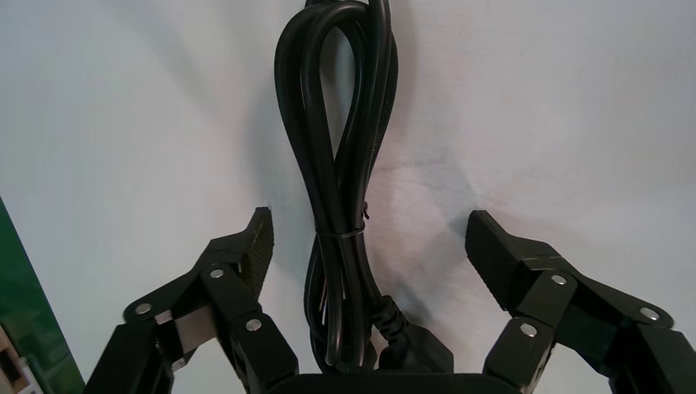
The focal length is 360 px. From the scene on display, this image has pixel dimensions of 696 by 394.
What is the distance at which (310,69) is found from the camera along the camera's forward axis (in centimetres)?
12.5

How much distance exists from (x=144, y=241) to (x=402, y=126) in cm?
19.2

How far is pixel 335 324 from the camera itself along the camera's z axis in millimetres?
160

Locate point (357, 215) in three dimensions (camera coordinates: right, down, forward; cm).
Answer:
(0.4, 0.6, 14.7)

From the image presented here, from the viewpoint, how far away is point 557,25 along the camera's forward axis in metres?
0.117

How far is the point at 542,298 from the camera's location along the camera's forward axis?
98mm

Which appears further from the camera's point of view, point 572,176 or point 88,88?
point 88,88

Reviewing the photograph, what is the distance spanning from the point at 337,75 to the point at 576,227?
11.4 cm

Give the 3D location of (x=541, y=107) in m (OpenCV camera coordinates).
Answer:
(0.070, -0.034, 0.129)

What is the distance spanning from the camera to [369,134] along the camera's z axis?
13.3 centimetres

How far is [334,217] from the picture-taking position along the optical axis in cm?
14.3

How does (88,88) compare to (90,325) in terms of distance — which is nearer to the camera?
(88,88)

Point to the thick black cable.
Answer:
(341, 163)

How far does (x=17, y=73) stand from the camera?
0.720 feet

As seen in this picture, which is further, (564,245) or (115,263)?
(115,263)

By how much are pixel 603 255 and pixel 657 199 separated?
2.8 centimetres

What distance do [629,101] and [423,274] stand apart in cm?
10.6

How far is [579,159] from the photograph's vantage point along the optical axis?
0.132 m
